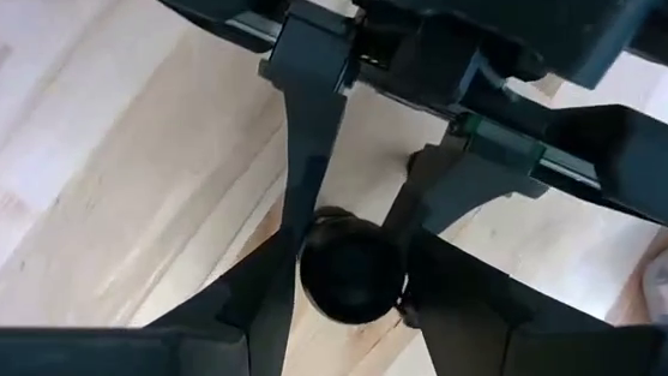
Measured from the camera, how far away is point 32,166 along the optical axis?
0.195 meters

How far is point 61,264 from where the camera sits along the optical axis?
0.640ft

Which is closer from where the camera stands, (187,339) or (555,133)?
(187,339)

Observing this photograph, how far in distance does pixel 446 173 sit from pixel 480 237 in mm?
96

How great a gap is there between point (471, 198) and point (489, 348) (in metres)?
0.082

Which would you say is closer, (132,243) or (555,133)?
(555,133)

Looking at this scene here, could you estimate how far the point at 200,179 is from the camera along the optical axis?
204mm

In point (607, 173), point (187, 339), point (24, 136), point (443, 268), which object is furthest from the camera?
point (24, 136)

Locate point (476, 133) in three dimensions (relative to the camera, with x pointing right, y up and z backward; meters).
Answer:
(0.049, 0.019, -0.134)

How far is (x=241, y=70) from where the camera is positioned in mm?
208

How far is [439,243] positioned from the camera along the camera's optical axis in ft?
0.312

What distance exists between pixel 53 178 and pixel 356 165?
15.8 cm

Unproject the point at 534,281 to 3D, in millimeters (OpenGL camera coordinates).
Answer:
(112, -53, -220)

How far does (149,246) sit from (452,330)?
0.558ft

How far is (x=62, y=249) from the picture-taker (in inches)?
7.69

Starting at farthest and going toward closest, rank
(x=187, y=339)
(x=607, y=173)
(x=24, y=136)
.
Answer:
(x=24, y=136), (x=607, y=173), (x=187, y=339)

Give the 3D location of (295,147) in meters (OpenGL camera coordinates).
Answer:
(-0.014, 0.015, -0.139)

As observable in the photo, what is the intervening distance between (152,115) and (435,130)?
152mm

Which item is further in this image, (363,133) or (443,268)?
(363,133)

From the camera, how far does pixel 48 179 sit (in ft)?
0.642

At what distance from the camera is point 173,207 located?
20.2 centimetres

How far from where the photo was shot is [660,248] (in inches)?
8.99
